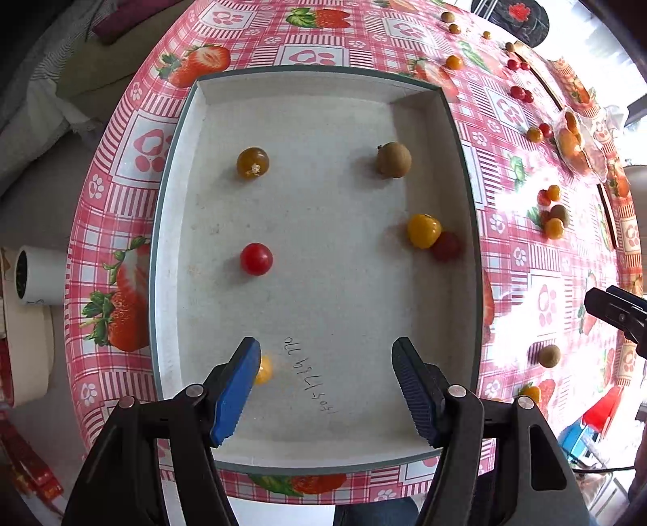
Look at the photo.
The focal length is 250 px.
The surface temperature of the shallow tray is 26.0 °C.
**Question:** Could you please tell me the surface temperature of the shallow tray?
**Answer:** The surface temperature of the shallow tray is 26.0 °C.

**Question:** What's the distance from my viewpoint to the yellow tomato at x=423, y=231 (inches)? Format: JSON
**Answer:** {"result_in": 6.0}

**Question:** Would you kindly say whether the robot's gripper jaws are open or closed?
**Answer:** Open

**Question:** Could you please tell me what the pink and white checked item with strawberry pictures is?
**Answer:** It is a tablecloth.

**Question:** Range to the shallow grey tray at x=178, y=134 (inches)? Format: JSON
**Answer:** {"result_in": 5.4}

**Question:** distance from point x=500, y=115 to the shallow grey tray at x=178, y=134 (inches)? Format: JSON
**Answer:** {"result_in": 13.3}

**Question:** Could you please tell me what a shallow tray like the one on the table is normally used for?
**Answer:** Holding or carrying items

